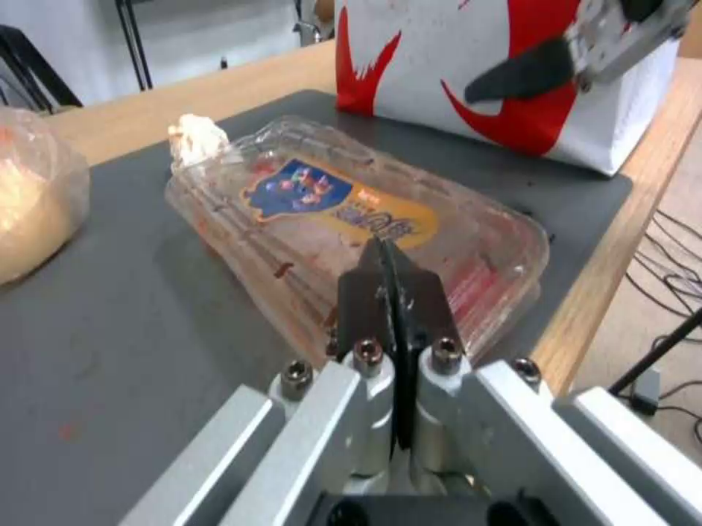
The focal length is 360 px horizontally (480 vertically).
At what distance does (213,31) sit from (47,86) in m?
1.41

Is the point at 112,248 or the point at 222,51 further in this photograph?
the point at 222,51

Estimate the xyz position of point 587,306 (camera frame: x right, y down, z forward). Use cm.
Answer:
(11.7, 1.7, 17.3)

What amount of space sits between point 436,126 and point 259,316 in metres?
0.22

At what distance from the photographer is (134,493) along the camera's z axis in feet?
0.40

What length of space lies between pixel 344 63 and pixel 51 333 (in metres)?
0.31

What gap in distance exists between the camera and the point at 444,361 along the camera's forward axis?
8.8 cm

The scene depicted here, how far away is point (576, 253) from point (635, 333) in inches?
52.12

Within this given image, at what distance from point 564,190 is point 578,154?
1.01 inches

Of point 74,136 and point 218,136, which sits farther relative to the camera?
point 74,136

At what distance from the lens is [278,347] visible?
0.17 metres

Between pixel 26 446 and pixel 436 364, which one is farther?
pixel 26 446

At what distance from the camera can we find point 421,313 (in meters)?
0.11

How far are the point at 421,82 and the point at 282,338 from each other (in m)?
0.22

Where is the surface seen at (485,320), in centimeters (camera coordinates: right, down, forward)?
(6.0, 2.0, 15.7)

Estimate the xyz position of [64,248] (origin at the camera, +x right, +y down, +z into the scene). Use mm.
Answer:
(-195, -7, 240)

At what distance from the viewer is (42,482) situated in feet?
0.42

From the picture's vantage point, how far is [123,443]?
0.14 m

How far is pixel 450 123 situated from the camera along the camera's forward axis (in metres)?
0.32

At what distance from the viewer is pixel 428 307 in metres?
0.11

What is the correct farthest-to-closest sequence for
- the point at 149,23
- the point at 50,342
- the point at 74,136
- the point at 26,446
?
1. the point at 149,23
2. the point at 74,136
3. the point at 50,342
4. the point at 26,446

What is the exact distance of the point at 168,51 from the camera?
261.9 cm

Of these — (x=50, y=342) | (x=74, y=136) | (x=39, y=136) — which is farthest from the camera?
(x=74, y=136)
